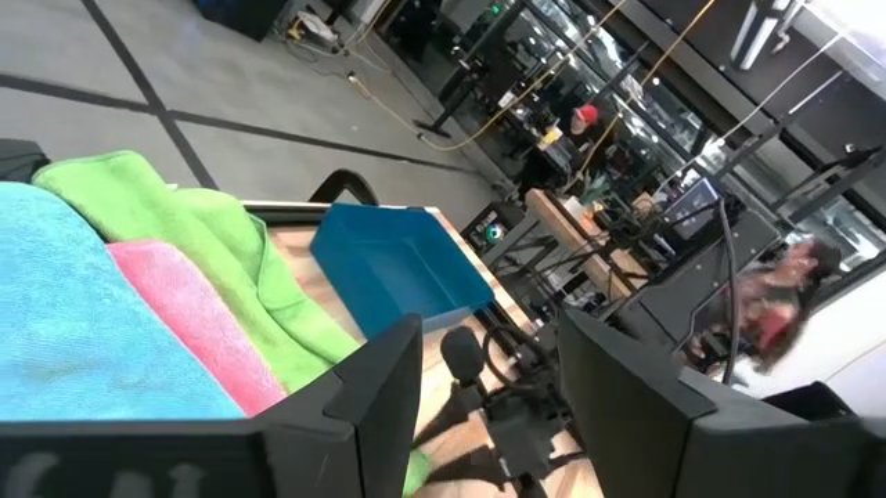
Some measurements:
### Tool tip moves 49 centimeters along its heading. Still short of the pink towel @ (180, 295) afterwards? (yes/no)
no

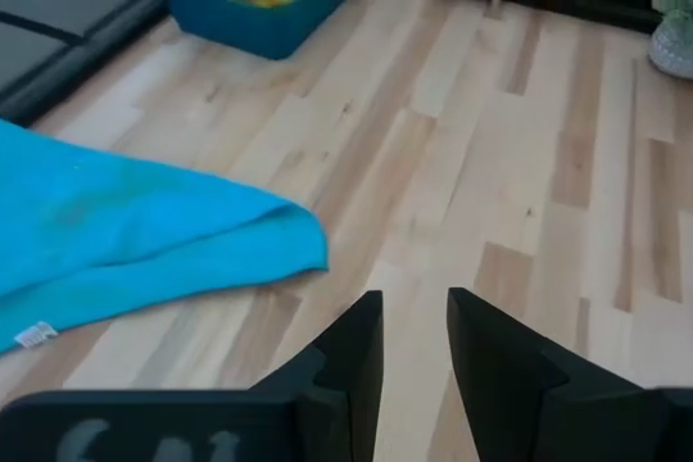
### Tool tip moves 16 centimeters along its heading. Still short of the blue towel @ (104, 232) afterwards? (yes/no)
yes

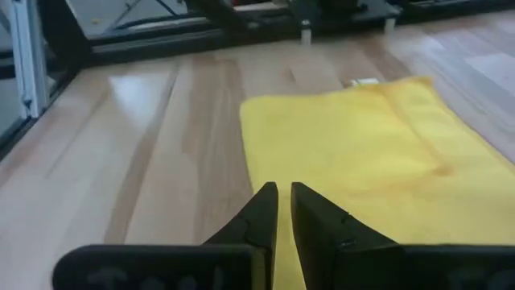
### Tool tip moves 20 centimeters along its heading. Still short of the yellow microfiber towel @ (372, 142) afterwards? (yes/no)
no

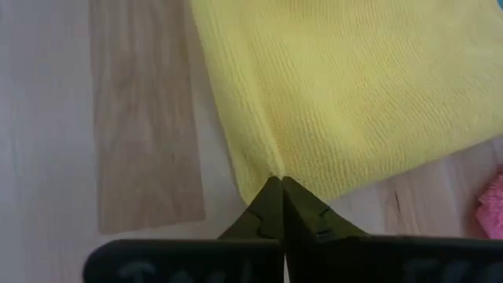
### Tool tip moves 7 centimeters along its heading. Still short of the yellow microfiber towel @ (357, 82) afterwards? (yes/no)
no

